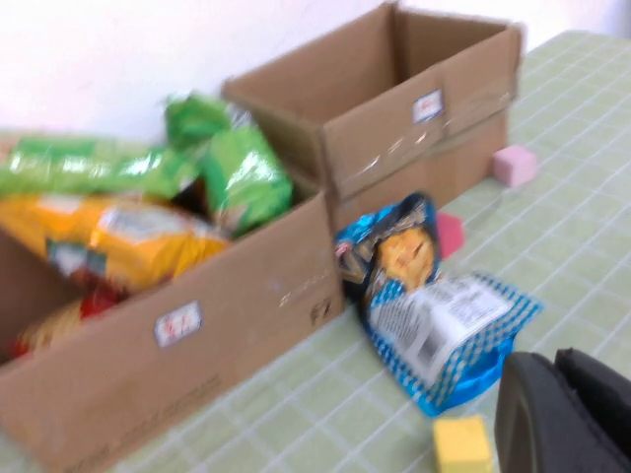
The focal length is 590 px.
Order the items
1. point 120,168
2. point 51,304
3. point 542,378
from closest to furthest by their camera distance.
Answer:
point 542,378 < point 120,168 < point 51,304

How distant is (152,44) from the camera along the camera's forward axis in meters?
0.59

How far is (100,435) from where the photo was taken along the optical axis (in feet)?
1.53

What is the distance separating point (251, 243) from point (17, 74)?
26.4 centimetres

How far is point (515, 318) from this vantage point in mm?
510

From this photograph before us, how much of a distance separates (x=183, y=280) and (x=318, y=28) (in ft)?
1.31

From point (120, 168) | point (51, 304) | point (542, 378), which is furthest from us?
point (51, 304)

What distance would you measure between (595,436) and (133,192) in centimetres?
42.8

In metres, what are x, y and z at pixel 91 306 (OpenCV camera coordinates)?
(-0.182, 0.052, 0.494)

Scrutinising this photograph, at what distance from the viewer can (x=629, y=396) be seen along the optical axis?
3.60 inches

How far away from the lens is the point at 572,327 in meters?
0.54

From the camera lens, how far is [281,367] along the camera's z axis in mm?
553

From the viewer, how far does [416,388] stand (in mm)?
502

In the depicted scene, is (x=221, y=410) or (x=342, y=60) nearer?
(x=221, y=410)

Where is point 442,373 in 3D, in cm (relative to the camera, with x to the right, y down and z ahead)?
(10.6, 10.6, 48.6)

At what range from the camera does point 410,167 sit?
632mm

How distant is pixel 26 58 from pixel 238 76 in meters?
0.21

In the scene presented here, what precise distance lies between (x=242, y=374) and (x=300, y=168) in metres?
0.20

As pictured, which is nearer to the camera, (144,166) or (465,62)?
(144,166)

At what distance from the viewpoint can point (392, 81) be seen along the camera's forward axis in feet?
2.58

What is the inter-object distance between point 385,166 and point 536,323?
0.677 feet

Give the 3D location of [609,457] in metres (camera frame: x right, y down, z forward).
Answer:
(0.038, 0.027, 0.076)

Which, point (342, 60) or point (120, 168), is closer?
point (120, 168)
